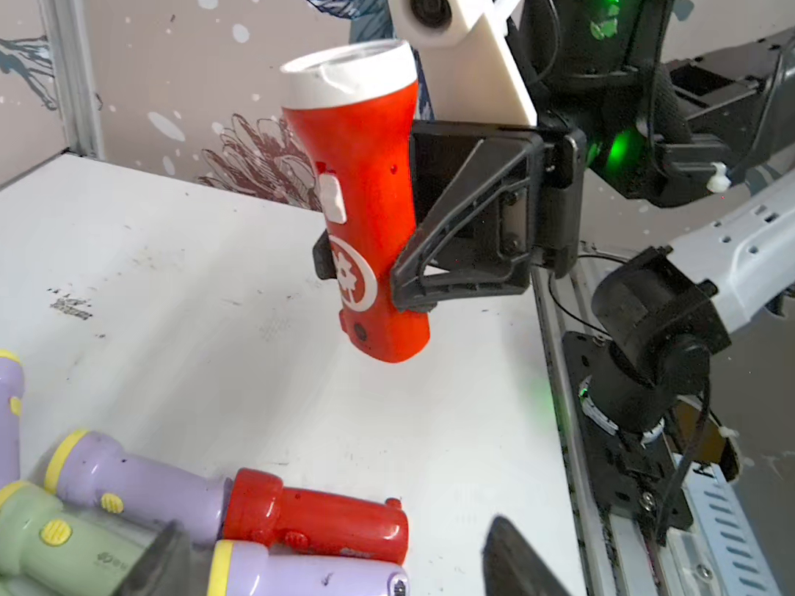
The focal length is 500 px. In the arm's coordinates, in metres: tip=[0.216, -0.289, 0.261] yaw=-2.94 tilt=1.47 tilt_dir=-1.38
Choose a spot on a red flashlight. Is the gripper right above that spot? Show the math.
Red flashlight: pixel (349, 87)
Spot straight below the gripper: below the picture
Error right in the picture ~ 0.001 m
Error up in the picture ~ 0.103 m
Picture right, in the arm's axes = (cos(yaw), sin(yaw)) = (cos(-2.94), sin(-2.94)) = (-0.980, -0.200)
Picture up, in the arm's axes = (-sin(yaw), cos(yaw)) = (0.200, -0.980)
Move = error right * picture right + error up * picture up = 0.001 * (-0.980, -0.200) + 0.103 * (0.200, -0.980) = (0.020, -0.101) m
Goal = tip + move = (0.216, -0.289) + (0.020, -0.101) = (0.236, -0.390) m
Length of the move = sqrt(0.020**2 + (-0.101)**2) = 0.103 m
Lined up (within 0.02 m)? 0.103 >= 0.02, so no
